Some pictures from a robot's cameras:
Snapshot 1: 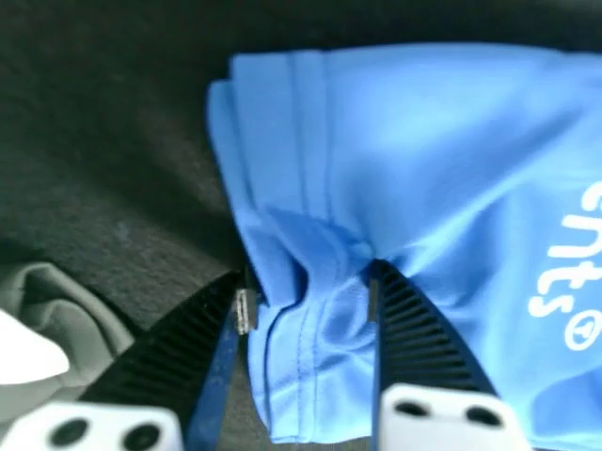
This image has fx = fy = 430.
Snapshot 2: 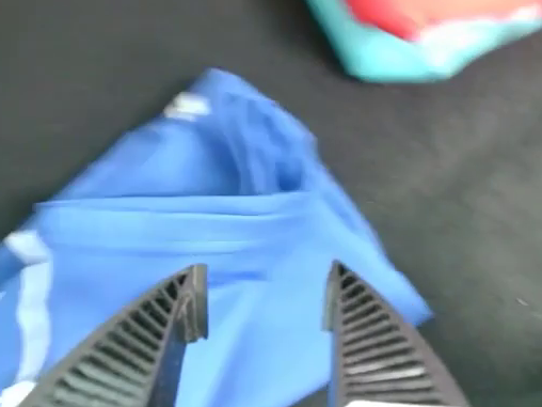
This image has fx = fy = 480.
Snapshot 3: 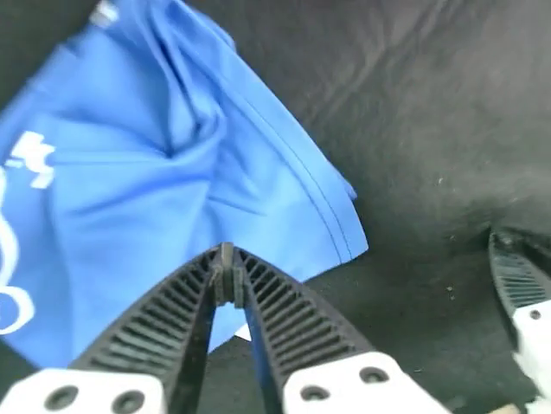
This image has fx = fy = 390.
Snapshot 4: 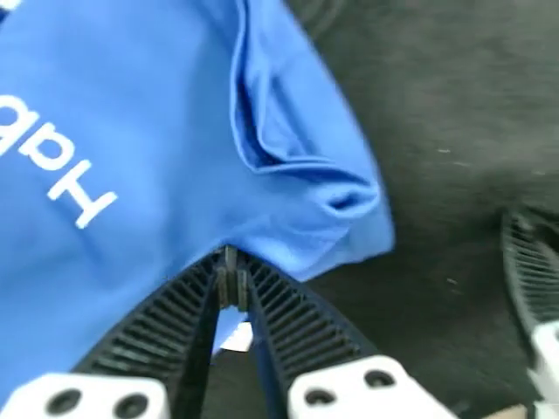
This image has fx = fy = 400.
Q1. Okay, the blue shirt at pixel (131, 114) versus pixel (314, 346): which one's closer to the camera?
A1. Looking at the blue shirt at pixel (131, 114) and pixel (314, 346), what sits nearer the lens is pixel (314, 346).

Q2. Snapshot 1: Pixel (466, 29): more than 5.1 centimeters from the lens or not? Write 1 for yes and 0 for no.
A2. 1

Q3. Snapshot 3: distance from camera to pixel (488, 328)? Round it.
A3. Measured from the camera, pixel (488, 328) is 20 centimeters away.

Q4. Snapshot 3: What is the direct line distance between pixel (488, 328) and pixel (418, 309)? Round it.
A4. As the crow flies, pixel (488, 328) to pixel (418, 309) is 4 centimeters.

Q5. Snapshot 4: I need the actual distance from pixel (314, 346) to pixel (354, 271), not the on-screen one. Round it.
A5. The segment joining pixel (314, 346) and pixel (354, 271) has a length of 8 centimeters.

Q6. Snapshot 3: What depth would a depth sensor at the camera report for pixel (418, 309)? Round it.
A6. Looking through the camera, pixel (418, 309) is about 21 centimeters away.

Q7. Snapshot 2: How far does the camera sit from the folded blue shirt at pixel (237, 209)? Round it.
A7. The folded blue shirt at pixel (237, 209) lies at roughly 22 centimeters from the camera.

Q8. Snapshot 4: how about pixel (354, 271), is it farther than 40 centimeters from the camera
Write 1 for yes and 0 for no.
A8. 0

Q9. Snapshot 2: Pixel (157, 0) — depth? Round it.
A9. Pixel (157, 0) is at a depth of 25 centimeters.

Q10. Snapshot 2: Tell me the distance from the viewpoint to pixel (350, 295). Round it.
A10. The z-distance from the camera to pixel (350, 295) is 12 centimeters.

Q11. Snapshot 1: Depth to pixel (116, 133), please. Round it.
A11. From where the picture was taken, pixel (116, 133) is about 12 centimeters away.

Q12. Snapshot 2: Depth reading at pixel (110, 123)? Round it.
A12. From where the picture was taken, pixel (110, 123) is about 24 centimeters away.

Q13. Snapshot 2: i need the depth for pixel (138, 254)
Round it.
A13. The depth of pixel (138, 254) is 23 centimeters.

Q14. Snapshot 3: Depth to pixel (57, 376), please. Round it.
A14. The depth of pixel (57, 376) is 7 centimeters.

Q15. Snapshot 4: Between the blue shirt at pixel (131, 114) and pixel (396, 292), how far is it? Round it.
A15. As the crow flies, pixel (396, 292) to the blue shirt at pixel (131, 114) is 13 centimeters.

